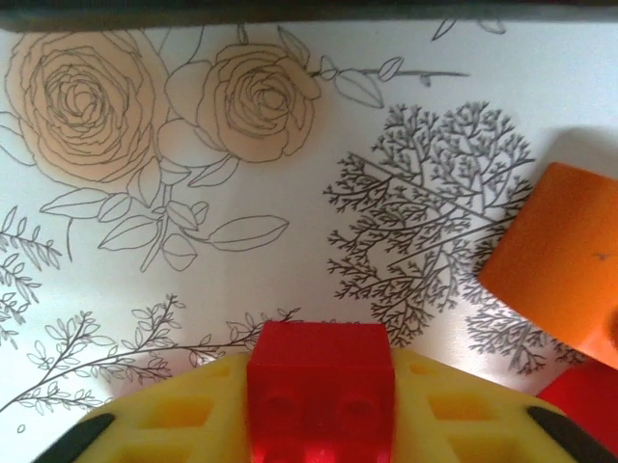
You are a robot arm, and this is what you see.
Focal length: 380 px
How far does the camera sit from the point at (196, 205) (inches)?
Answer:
3.6
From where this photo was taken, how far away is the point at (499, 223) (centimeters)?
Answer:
8.7
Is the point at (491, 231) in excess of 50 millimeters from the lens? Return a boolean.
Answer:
True
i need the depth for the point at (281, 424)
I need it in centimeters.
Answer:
8.0
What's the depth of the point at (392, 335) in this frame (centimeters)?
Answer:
9.6
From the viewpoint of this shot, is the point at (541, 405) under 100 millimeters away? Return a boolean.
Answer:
True
